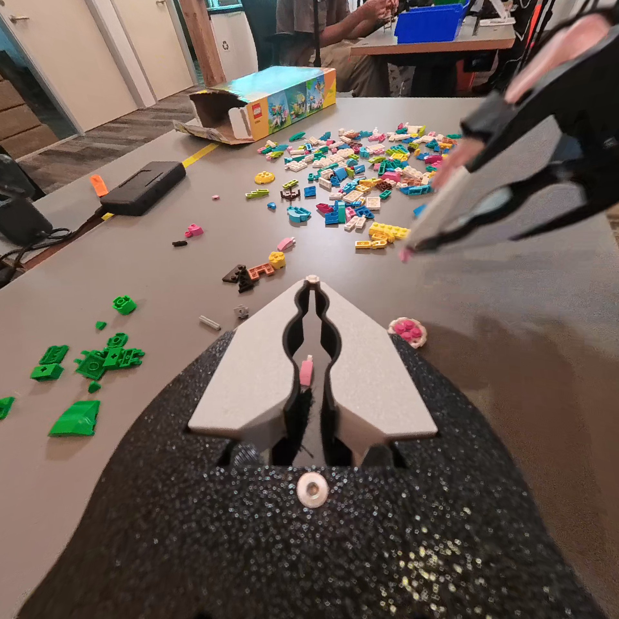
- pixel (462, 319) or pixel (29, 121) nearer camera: pixel (462, 319)
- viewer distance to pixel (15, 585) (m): 0.132
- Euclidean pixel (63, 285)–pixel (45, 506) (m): 0.222
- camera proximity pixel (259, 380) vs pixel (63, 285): pixel (259, 380)
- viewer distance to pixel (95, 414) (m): 0.185
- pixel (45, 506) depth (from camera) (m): 0.154
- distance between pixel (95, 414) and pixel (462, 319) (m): 0.285
